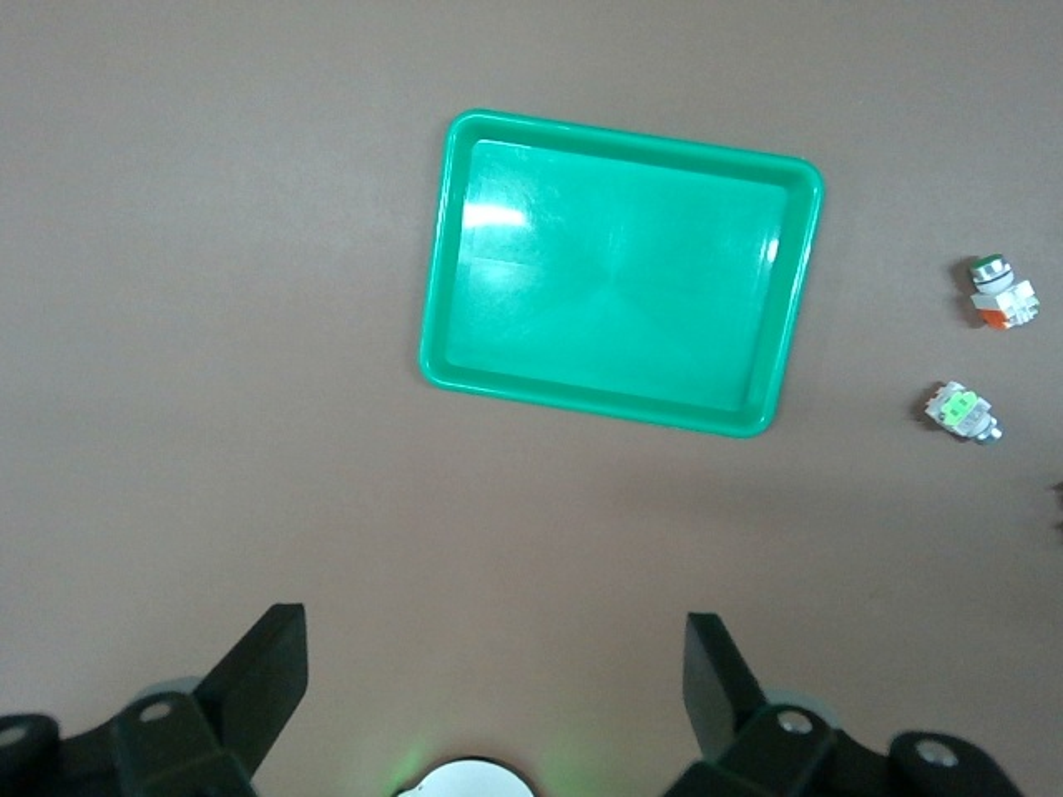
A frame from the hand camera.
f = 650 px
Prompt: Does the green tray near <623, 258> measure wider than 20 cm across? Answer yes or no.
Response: yes

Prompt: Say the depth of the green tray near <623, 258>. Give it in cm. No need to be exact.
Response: 60 cm, roughly.

